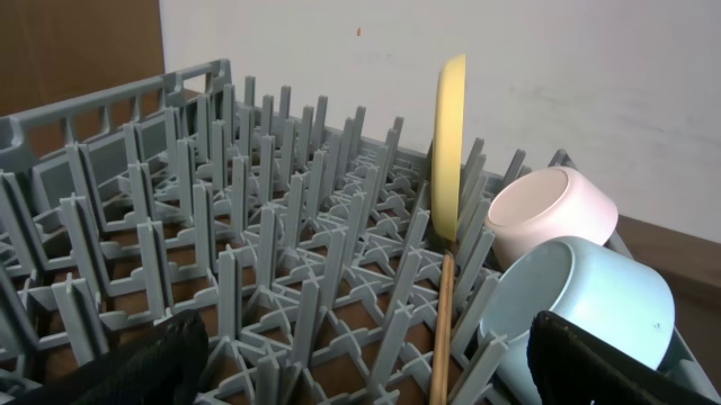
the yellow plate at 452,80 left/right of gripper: right
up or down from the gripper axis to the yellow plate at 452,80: up
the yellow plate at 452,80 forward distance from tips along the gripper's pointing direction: 232 millimeters
